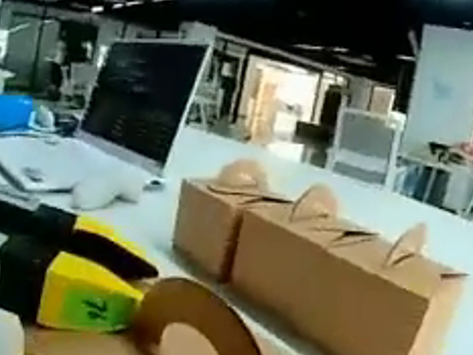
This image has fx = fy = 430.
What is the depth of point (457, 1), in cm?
397.1
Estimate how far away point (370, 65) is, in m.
5.242
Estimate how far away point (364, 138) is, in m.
2.763
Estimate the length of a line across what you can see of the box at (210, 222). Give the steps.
Real size ~ 12.9 cm
Opposite edges: (183, 255), (259, 165)
Size in the image = sqrt((259 - 183)**2 + (255 - 165)**2) = 118 px
